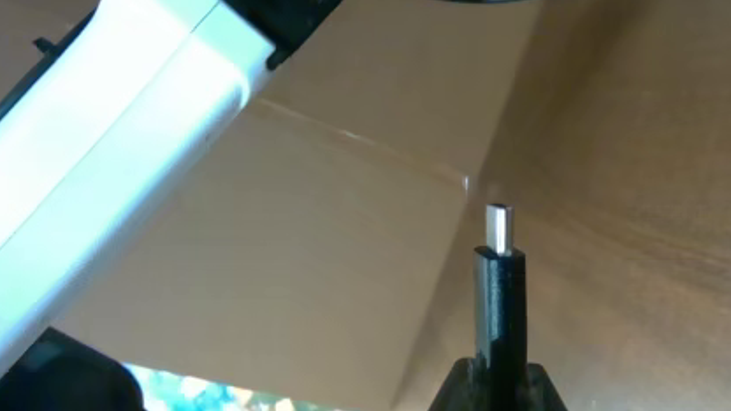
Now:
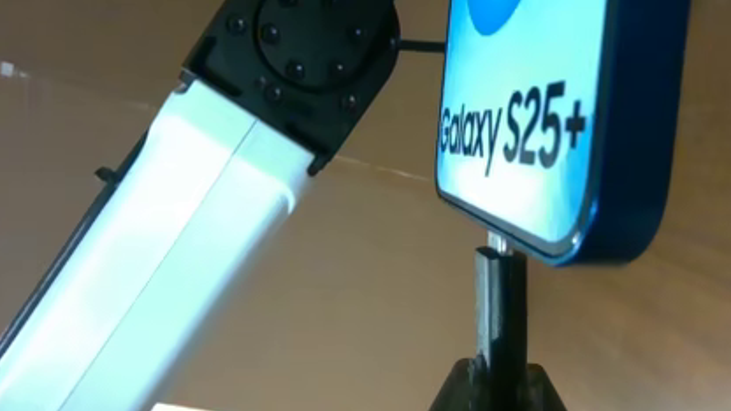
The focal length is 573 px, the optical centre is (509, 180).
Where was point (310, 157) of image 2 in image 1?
[270, 48]
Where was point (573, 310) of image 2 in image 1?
hidden
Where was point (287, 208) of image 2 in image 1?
[240, 101]
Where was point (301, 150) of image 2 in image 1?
[262, 39]
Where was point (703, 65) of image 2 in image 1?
[661, 52]
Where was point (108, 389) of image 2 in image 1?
[12, 279]
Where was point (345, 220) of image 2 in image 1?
[283, 175]
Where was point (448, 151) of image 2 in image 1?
moved
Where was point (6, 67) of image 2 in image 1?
out of view
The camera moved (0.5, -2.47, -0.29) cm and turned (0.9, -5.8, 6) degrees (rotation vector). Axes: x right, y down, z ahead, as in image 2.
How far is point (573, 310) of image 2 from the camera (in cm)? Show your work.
In image 1: hidden, so can't triangulate
Estimated depth ≈ 67.4 cm
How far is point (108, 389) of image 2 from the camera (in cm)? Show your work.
In image 1: (12, 279)
Lens distortion: too large to triangulate
Estimated depth ≈ 21.2 cm
